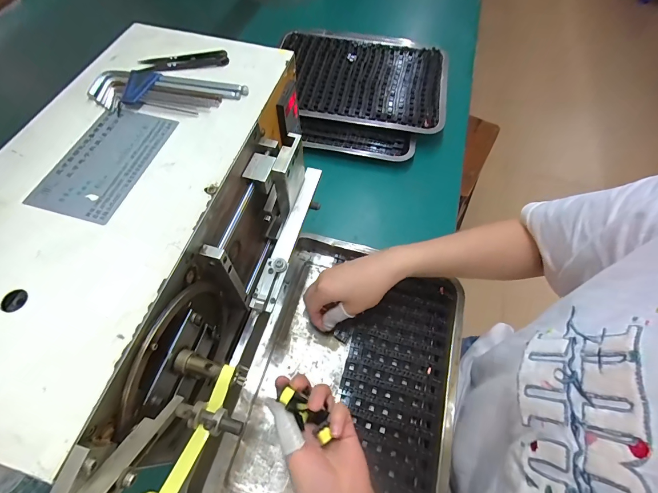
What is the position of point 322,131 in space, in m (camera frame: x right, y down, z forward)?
(-0.013, -0.225, 0.656)

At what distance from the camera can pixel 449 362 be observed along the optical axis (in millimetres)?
443

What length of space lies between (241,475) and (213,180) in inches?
13.43

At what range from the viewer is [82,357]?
0.227m

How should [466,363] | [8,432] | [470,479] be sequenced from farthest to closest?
[466,363] > [470,479] > [8,432]

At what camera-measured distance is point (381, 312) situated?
0.484m

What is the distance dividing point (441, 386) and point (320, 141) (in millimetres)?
472

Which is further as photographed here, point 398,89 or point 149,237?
point 398,89

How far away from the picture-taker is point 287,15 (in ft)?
3.302

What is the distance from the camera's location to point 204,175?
307mm

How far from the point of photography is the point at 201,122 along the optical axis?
34.2 cm

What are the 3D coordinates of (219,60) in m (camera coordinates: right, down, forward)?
(-0.126, -0.215, 0.386)

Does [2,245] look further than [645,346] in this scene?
Yes

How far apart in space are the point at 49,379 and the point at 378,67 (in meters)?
0.769

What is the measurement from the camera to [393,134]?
2.104ft

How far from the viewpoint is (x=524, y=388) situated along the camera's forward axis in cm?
27.8

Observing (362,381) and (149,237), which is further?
(362,381)

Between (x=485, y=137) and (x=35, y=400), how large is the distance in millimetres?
1060

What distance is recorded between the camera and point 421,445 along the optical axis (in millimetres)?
398

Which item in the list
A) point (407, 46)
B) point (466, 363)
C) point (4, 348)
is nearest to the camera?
point (4, 348)

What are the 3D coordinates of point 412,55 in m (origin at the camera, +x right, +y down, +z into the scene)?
(0.185, -0.424, 0.745)

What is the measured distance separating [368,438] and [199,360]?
23.8 cm

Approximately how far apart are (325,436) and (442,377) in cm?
18.5
